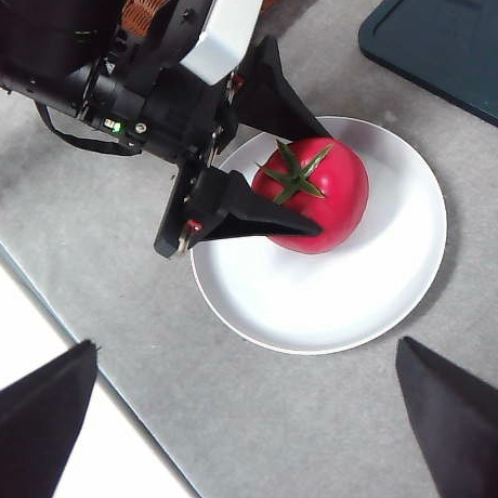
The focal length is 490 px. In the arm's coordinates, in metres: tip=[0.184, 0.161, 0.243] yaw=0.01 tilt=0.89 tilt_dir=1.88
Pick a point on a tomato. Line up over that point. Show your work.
Tomato: at (330, 189)
Going straight down, the gripper lands at: (361, 433)
Gap right in the image ≈ 0.003 m
Gap up in the image ≈ 0.135 m
Image right, in the arm's axes = (cos(yaw), sin(yaw)) = (cos(0.01), sin(0.01)) = (1.000, 0.010)
Image up, in the arm's axes = (-sin(yaw), cos(yaw)) = (-0.010, 1.000)
Move = gap right · image right + gap up · image up = 0.003 · (1.000, 0.010) + 0.135 · (-0.010, 1.000) = (0.002, 0.135) m
Goal = tip + move = (0.184, 0.161) + (0.002, 0.135) = (0.186, 0.296) m
Length of the move = √(0.002² + 0.135²) = 0.135 m
Already lined up (within 0.02 m)? 0.135 ≥ 0.02, so no
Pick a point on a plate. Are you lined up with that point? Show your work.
Plate: at (368, 293)
Going straight down, the gripper lands at: (361, 433)
Gap right in the image ≈ 0.014 m
Gap up in the image ≈ 0.089 m
Image right, in the arm's axes = (cos(yaw), sin(yaw)) = (cos(0.01), sin(0.01)) = (1.000, 0.010)
Image up, in the arm's axes = (-sin(yaw), cos(yaw)) = (-0.010, 1.000)
Move = gap right · image right + gap up · image up = 0.014 · (1.000, 0.010) + 0.089 · (-0.010, 1.000) = (0.013, 0.089) m
Goal = tip + move = (0.184, 0.161) + (0.013, 0.089) = (0.197, 0.250) m
Length of the move = √(0.013² + 0.089²) = 0.090 m
Lined up (within 0.02 m)? 0.090 ≥ 0.02, so no
